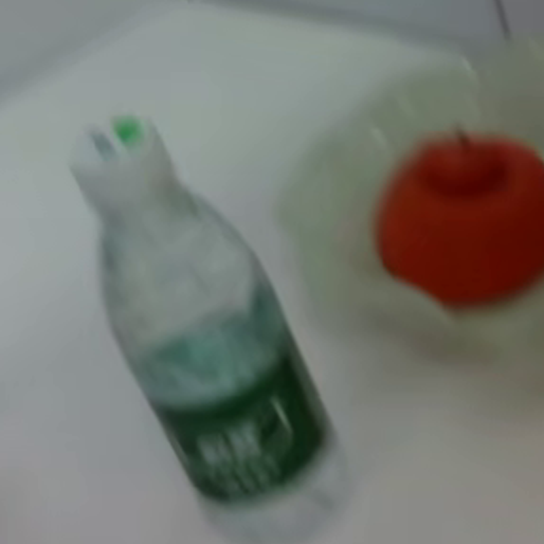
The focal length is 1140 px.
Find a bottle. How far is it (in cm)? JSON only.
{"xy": [192, 308], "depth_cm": 39.2}
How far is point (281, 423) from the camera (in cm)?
41.3
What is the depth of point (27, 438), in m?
0.552
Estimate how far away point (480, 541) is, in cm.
40.9
